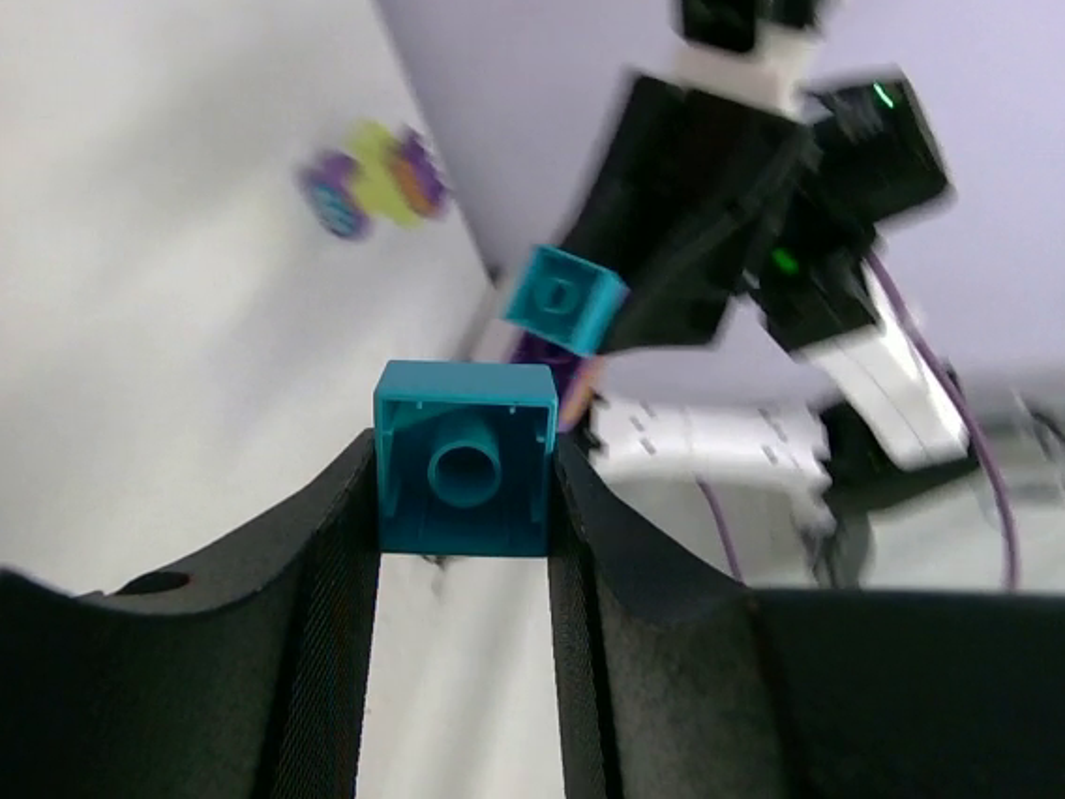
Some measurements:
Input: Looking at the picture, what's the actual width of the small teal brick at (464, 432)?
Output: Just about 1.2 in.
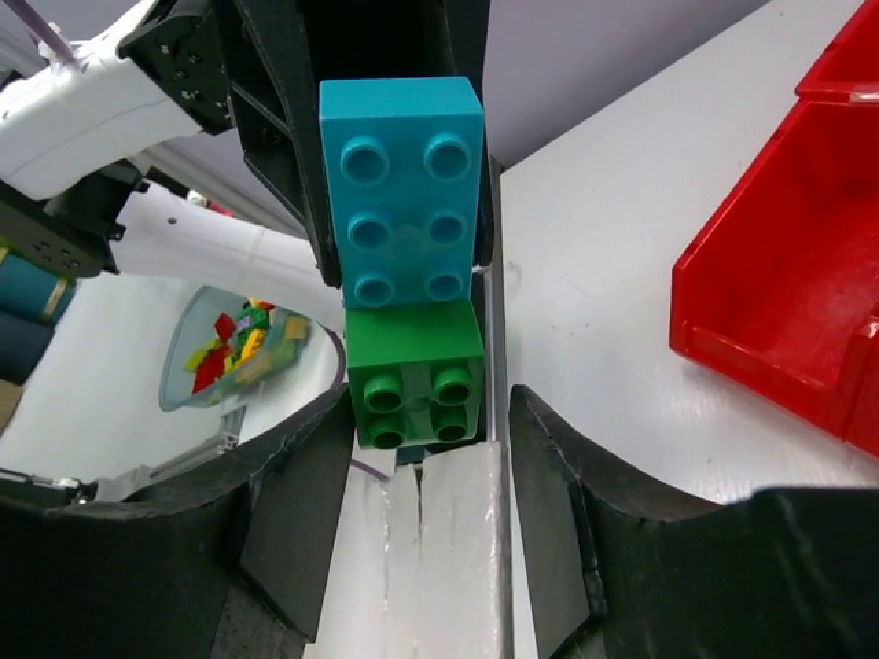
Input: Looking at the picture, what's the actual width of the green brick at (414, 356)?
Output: Just about 1.2 in.
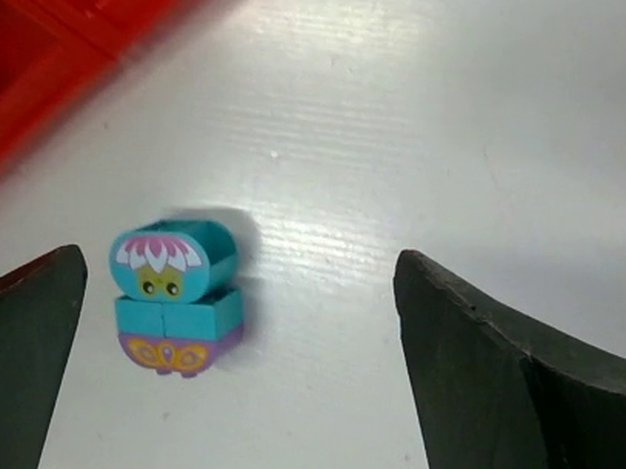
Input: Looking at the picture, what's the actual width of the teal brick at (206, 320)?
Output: Just about 0.8 in.
